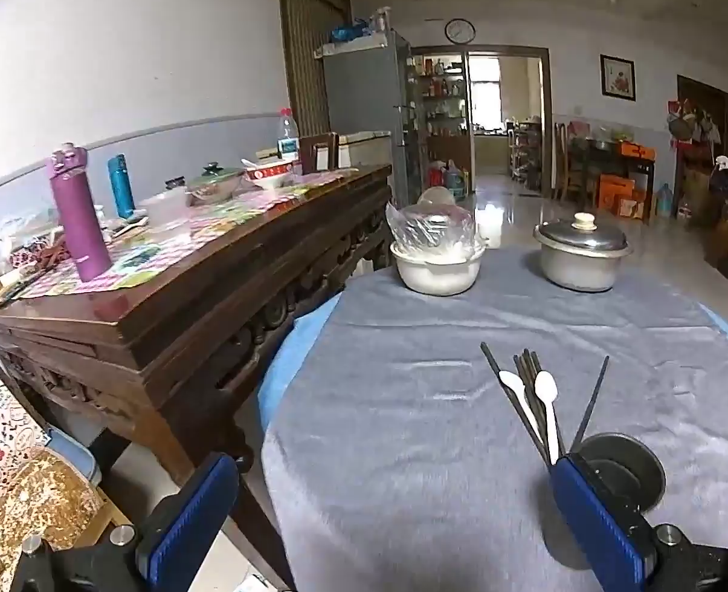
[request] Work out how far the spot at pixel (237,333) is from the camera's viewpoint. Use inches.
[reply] 19.7
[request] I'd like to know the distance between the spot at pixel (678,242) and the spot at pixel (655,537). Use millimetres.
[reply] 4063
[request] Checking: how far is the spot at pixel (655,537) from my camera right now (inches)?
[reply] 1.9
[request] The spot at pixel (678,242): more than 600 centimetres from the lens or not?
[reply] no
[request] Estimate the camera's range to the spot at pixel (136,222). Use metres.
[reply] 0.792
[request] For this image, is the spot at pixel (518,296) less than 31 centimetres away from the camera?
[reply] no
